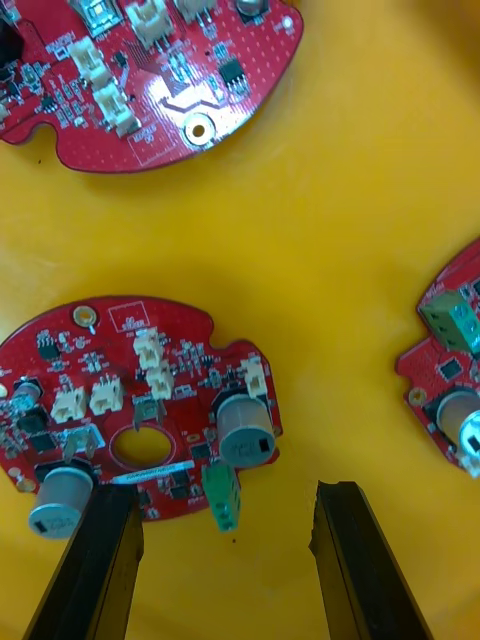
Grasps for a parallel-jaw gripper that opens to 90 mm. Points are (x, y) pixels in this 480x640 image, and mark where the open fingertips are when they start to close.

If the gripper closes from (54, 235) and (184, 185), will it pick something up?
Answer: No

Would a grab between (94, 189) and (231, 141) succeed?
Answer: No

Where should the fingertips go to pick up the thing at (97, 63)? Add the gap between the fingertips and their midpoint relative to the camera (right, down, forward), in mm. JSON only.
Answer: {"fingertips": [[55, 122], [159, 53]], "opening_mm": 28, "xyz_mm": [-28, -50, 88]}

